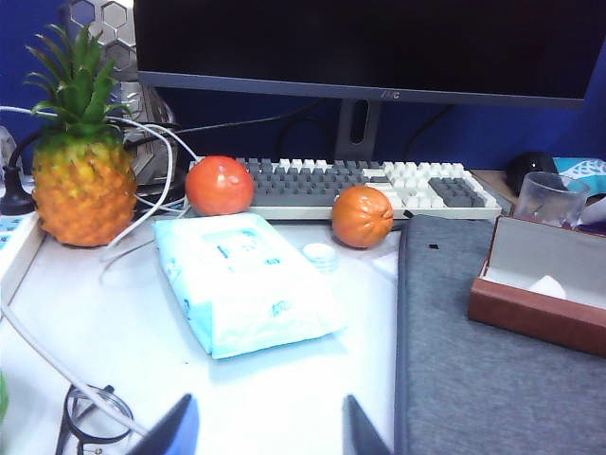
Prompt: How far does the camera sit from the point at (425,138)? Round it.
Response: 0.74 metres.

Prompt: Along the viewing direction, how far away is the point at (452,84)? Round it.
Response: 0.58 metres.

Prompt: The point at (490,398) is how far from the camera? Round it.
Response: 0.30 metres.

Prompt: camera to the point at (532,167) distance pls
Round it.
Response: 0.68 metres.

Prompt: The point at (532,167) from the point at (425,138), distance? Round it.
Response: 0.17 metres.

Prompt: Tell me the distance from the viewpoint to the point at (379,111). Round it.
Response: 0.67 metres.

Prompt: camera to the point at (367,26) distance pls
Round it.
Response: 0.52 metres.

